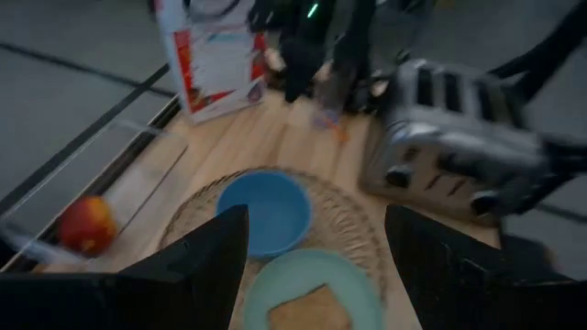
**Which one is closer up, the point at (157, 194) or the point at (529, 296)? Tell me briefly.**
The point at (529, 296).

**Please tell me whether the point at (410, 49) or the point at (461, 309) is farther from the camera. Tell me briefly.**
Looks like the point at (410, 49).

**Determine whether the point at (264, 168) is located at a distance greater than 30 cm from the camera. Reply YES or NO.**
YES

